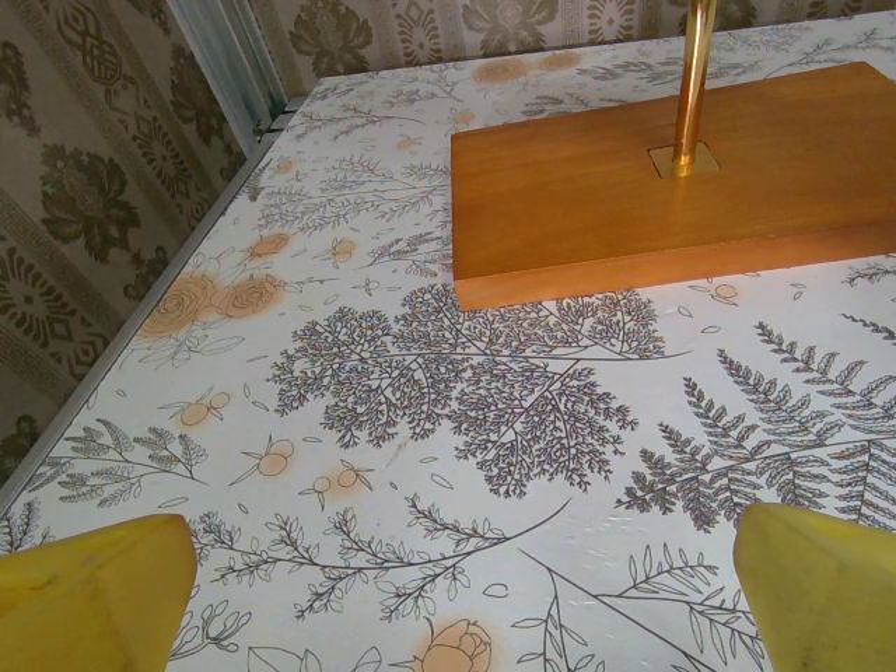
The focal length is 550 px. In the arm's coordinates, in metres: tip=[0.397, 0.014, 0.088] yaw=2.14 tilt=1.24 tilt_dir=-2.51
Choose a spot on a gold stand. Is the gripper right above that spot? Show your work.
Gold stand: at (690, 84)
Going straight down, the gripper lands at: (507, 653)
Offset right in the image: about 0.095 m
Offset up in the image: about 0.185 m
Image right, in the arm's axes = (cos(yaw), sin(yaw)) = (cos(2.14), sin(2.14)) = (-0.539, 0.842)
Image up, in the arm's axes = (-sin(yaw), cos(yaw)) = (-0.842, -0.539)
Move = offset right * image right + offset up * image up = 0.095 * (-0.539, 0.842) + 0.185 * (-0.842, -0.539) = (-0.207, -0.020) m
Goal = tip + move = (0.397, 0.014) + (-0.207, -0.020) = (0.190, -0.006) m
Distance to move = sqrt((-0.207)^2 + (-0.020)^2) = 0.208 m
Lined up (within 0.02 m)? 0.208 >= 0.02, so no
